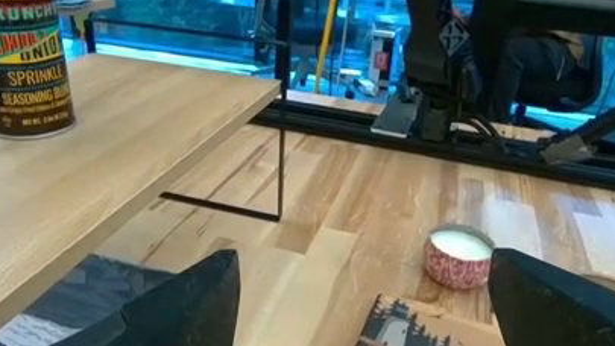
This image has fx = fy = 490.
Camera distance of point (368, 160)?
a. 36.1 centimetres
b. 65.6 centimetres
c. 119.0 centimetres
b

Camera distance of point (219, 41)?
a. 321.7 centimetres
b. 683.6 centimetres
a

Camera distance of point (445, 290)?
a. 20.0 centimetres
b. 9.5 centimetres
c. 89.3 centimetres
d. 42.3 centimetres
d

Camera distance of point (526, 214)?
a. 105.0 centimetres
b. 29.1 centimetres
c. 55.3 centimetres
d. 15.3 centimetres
c

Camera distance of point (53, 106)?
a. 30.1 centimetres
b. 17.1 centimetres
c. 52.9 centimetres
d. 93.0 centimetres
a

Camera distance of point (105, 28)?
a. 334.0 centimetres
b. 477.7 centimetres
a

